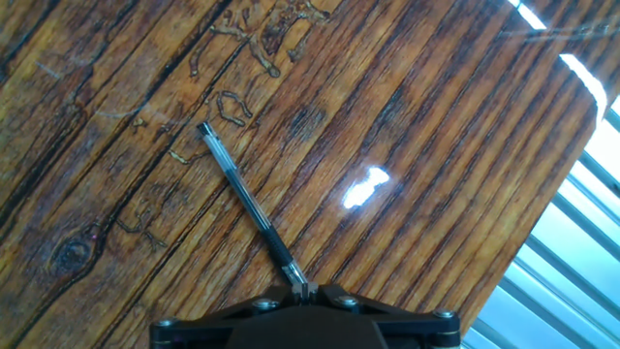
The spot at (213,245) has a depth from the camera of 30.2 centimetres.
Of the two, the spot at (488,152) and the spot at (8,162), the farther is the spot at (488,152).
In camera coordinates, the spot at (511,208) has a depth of 34.5 centimetres.
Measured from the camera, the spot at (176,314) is 30.4 centimetres away.
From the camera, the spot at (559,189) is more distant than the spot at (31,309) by 6.8 centimetres.
